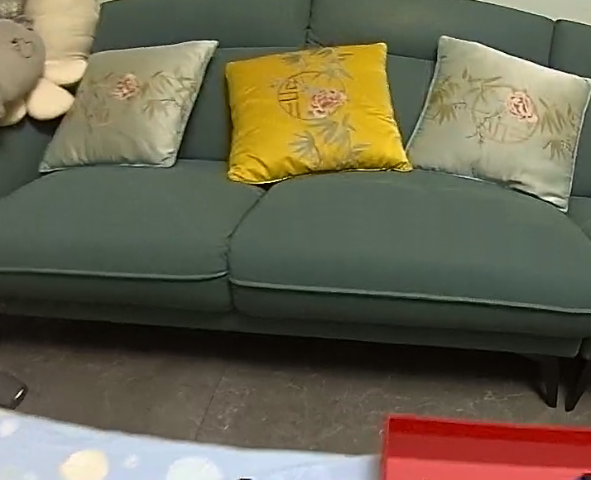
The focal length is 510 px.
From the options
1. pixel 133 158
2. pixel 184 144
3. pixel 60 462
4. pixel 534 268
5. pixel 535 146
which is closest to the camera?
pixel 60 462

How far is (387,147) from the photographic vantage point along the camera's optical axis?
119.8 cm

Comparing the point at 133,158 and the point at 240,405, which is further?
the point at 133,158

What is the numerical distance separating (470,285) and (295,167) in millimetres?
505

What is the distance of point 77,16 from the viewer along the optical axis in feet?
4.923

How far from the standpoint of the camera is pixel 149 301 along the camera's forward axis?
37.45 inches

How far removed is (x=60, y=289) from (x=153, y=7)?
3.214 feet

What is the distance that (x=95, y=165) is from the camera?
1256 millimetres

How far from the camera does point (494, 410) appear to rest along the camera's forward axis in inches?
39.02

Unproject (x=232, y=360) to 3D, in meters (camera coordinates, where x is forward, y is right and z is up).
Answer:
(1.178, -0.153, -0.274)

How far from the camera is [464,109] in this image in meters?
1.186

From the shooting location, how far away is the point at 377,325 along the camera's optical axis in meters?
0.906

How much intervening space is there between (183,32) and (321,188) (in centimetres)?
76.9

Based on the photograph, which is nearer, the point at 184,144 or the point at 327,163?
the point at 327,163

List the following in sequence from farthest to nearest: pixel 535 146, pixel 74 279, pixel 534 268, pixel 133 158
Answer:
pixel 133 158, pixel 535 146, pixel 74 279, pixel 534 268

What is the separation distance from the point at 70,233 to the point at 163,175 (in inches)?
10.87

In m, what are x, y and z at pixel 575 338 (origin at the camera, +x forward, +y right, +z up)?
(0.879, 0.541, -0.179)

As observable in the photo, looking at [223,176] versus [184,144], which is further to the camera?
[184,144]

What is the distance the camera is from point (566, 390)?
1.008 meters

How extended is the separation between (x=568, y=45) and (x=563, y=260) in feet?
2.712

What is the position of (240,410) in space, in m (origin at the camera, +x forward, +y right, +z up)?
(1.019, -0.122, -0.344)

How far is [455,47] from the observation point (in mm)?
1268

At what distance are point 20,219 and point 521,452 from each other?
105.9cm
